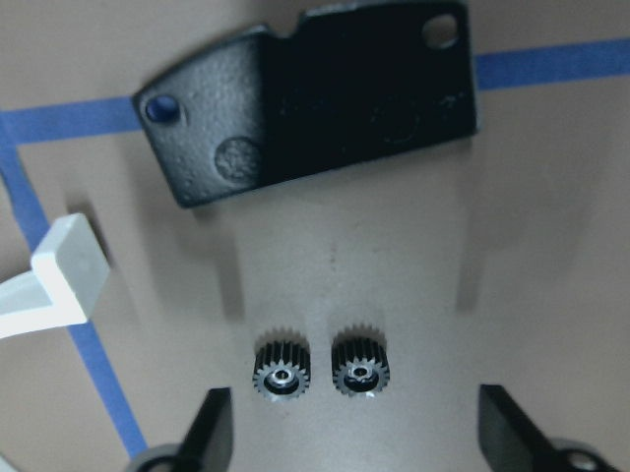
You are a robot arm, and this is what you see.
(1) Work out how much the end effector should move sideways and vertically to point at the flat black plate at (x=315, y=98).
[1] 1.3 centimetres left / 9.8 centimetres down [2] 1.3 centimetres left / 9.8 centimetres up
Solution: [2]
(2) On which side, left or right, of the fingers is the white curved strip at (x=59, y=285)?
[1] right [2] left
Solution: [2]
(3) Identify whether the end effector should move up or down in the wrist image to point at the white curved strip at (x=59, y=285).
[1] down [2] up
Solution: [2]
